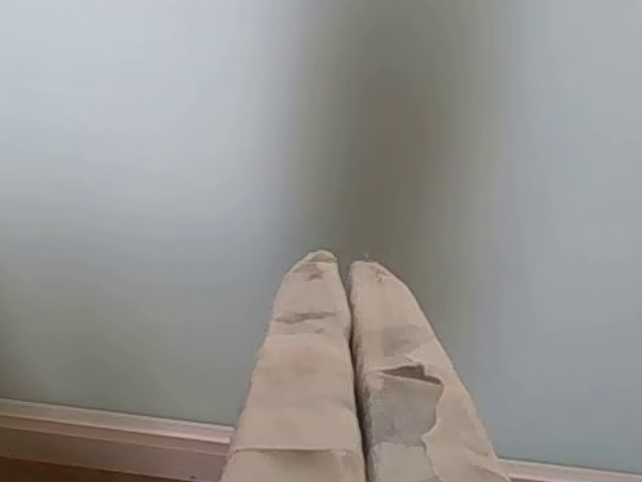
(1) What is the distance between the camera and the spot at (429, 88)? Answer in cm. Format: JSON
Solution: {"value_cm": 55.3}
(2) Find the distance between the spot at (367, 160) and the camera. Answer in cm. Format: JSON
Solution: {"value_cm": 59.1}
(3) Which is nearer in depth, the spot at (544, 269) or the spot at (406, 106)? Format: JSON
Solution: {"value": "spot at (406, 106)"}
(4) Camera distance of the spot at (432, 181)? Answer in cm. Format: JSON
Solution: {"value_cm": 60.1}
